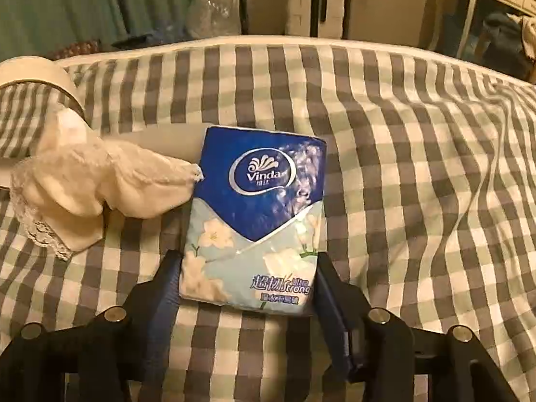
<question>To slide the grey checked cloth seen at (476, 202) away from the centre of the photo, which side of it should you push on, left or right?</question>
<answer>left</answer>
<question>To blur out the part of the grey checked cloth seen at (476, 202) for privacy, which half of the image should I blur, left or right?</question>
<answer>right</answer>
